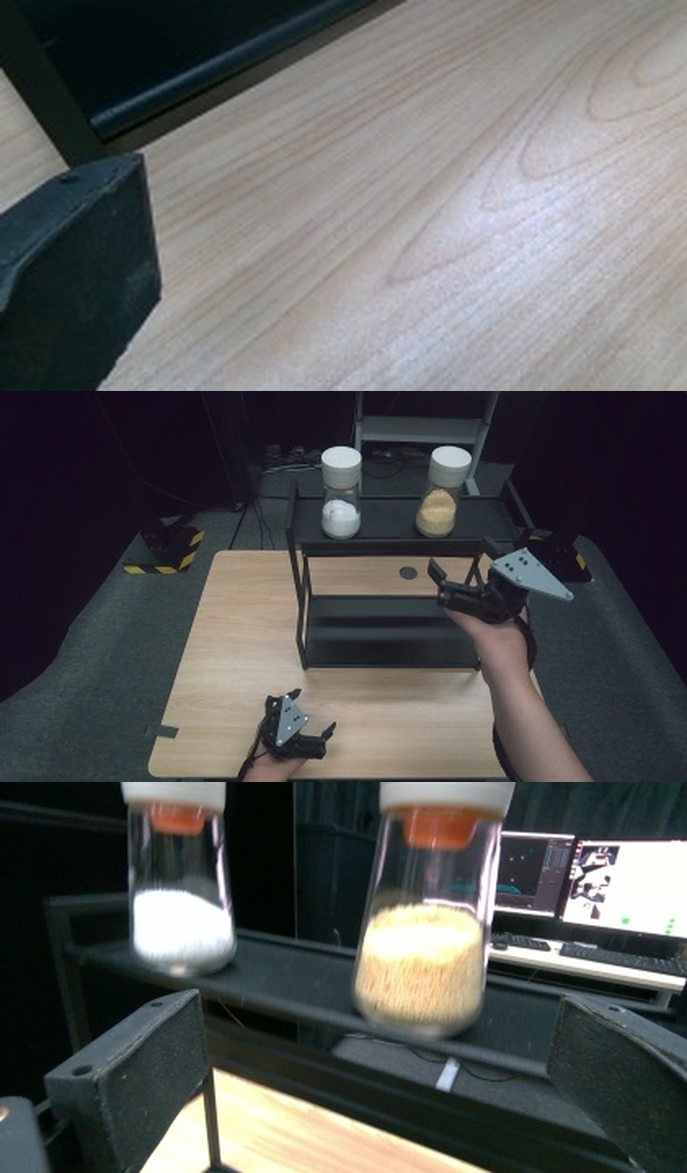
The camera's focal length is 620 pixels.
Of pixel (52, 338) and pixel (589, 111), nearest the camera position is pixel (52, 338).
The direct distance between pixel (196, 24) and pixel (485, 173) works out to 0.152 meters.
Straight-line distance, pixel (589, 111) to pixel (52, 338): 0.203 meters.
